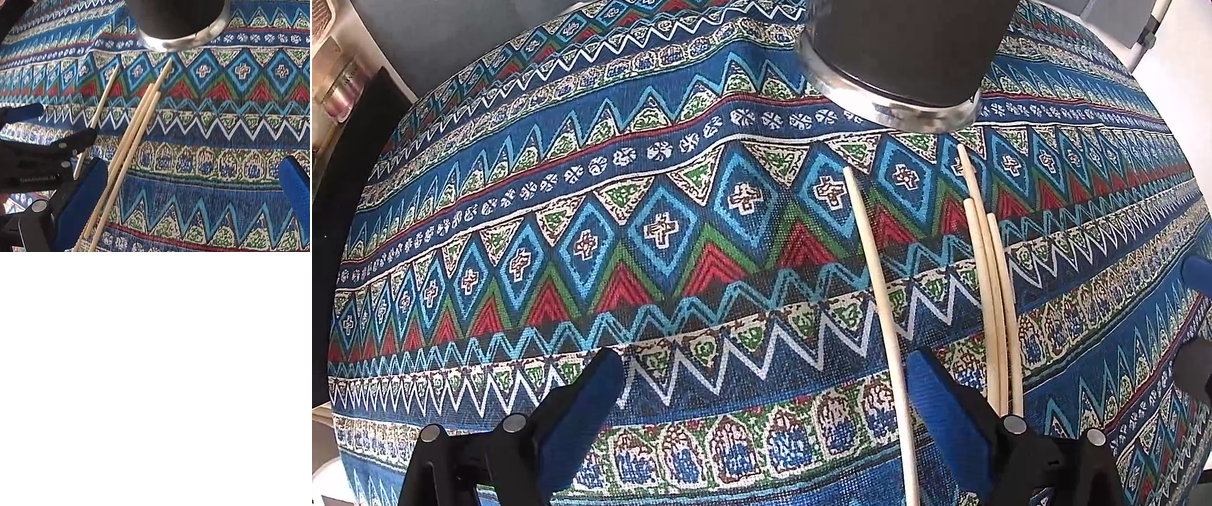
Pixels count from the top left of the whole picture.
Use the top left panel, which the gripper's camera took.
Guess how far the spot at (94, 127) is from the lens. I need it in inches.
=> I'd say 9.1 inches.
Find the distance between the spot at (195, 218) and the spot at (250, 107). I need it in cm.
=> Roughly 10.2 centimetres.
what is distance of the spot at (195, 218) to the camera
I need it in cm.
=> 16.2 centimetres.
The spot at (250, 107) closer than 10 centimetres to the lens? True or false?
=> false
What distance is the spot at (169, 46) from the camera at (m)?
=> About 0.232 metres from the camera.
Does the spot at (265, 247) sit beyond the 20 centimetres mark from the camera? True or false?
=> false
